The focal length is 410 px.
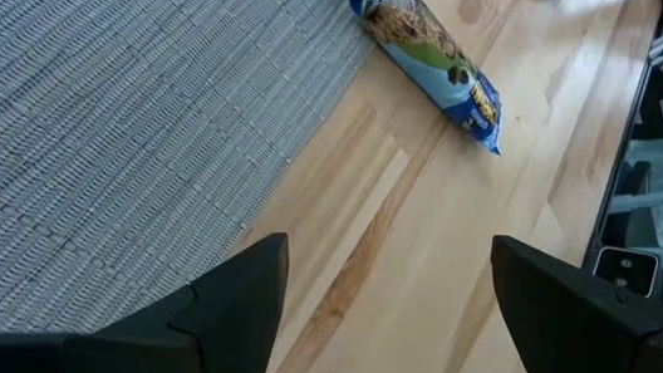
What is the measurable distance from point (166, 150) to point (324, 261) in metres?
0.078

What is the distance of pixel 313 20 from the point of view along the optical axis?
6.64 inches

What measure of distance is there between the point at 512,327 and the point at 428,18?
0.469ft

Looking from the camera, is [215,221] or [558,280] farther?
[215,221]

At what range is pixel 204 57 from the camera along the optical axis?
0.141 m

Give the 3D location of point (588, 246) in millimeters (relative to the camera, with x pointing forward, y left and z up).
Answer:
(352, -233, -55)

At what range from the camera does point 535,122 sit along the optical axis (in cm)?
28.8

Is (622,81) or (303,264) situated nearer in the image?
(303,264)

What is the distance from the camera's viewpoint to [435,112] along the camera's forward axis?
218 millimetres

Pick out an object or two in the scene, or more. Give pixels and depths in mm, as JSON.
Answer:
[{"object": "blue bar", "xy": [426, 49], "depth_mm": 185}]

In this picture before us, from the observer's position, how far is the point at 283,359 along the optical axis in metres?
0.162

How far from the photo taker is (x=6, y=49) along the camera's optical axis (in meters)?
0.110

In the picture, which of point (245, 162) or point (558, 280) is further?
point (245, 162)

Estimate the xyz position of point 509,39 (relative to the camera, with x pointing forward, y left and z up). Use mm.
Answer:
(265, -120, 99)

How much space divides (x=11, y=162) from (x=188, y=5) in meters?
0.070

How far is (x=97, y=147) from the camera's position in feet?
0.402

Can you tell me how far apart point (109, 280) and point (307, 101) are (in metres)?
0.094

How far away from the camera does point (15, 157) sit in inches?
4.38
